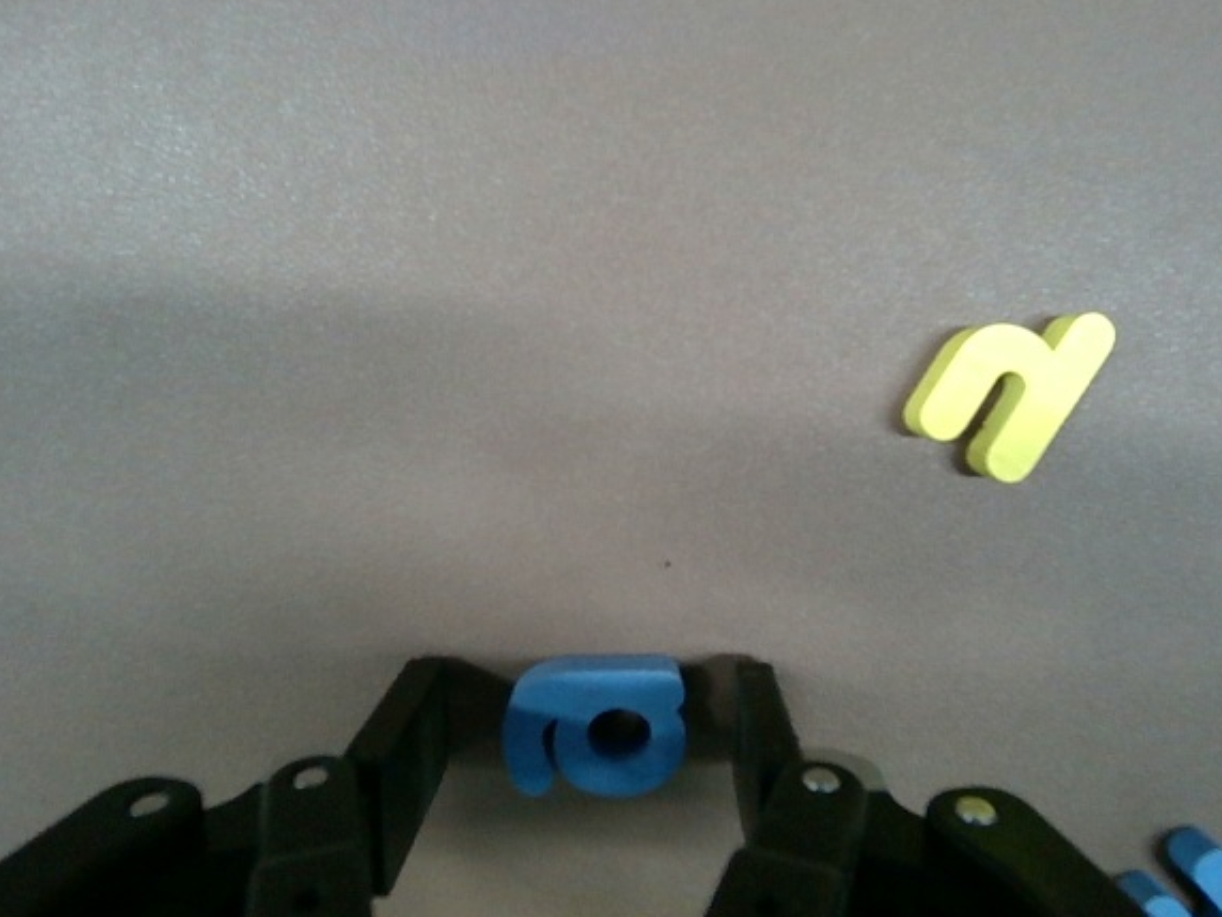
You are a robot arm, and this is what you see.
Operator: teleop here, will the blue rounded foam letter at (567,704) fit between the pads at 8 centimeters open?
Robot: yes
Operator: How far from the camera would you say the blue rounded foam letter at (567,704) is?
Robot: Somewhere near 14.7 centimeters.
